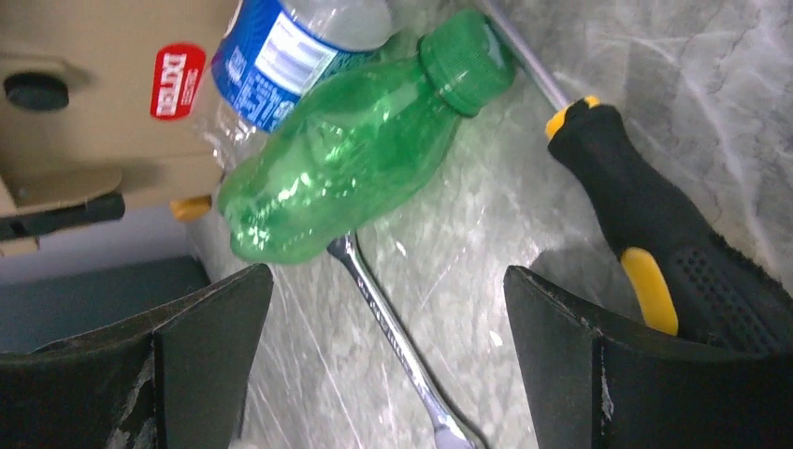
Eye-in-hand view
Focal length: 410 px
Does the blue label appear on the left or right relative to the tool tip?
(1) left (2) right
(1)
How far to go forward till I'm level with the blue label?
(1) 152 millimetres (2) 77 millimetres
(2)
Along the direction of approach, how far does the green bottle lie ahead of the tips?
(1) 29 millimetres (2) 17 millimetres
(1)
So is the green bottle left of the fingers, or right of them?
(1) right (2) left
(2)
